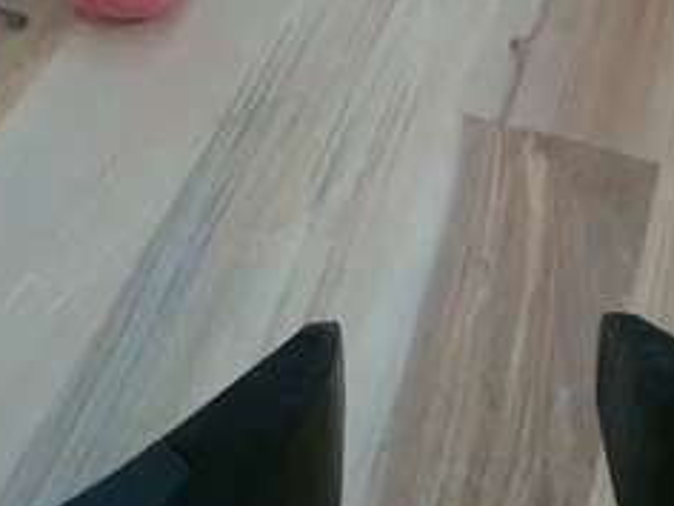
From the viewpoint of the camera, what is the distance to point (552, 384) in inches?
6.11

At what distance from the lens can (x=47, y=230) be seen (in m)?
0.178

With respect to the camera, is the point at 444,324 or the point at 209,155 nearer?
the point at 444,324

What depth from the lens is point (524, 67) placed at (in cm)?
19.7

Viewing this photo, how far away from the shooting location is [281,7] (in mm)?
210

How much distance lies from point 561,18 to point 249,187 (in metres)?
0.082

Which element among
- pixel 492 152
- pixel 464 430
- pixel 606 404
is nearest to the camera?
pixel 606 404

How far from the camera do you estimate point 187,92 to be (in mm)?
196

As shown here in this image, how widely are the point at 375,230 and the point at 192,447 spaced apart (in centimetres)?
10.4

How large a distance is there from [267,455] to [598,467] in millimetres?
90

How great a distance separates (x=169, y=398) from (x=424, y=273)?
0.163 feet

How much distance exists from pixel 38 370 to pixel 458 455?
0.072m

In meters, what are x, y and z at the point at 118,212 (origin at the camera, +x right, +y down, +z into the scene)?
(-0.042, -0.008, 0.179)

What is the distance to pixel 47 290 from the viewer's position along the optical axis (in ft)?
0.558

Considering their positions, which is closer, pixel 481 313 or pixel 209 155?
pixel 481 313

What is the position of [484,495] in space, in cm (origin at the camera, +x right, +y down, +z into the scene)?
(2.3, 3.8, 14.6)

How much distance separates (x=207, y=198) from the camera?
18.0cm

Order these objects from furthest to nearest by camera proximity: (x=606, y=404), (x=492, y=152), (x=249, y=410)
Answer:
1. (x=492, y=152)
2. (x=606, y=404)
3. (x=249, y=410)

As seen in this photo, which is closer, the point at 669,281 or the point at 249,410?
the point at 249,410

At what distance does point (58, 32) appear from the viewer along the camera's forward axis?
20.8 cm

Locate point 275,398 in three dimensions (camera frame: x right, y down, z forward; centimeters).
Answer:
(-0.5, 1.3, 8.4)

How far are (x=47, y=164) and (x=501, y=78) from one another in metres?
0.095

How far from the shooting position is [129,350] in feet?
0.533
